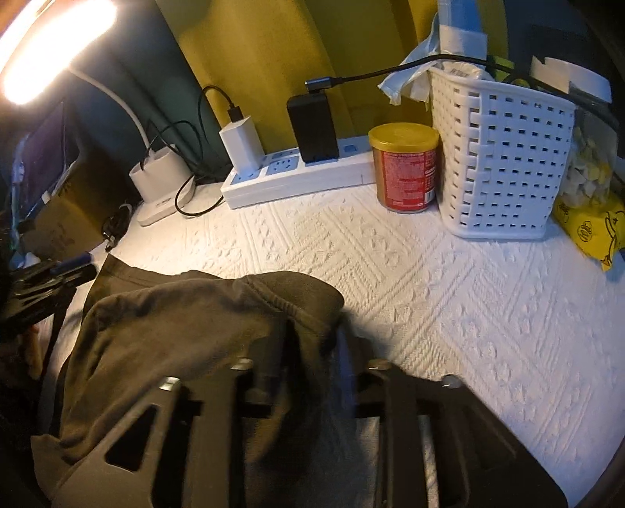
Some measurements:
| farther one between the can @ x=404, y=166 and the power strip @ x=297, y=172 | The power strip. |
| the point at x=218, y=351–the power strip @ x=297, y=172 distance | 173 mm. |
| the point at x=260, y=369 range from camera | 78 mm. |
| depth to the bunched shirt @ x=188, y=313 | 153 mm. |
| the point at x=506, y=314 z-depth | 107 mm. |
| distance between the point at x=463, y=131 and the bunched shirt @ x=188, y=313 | 212 mm. |
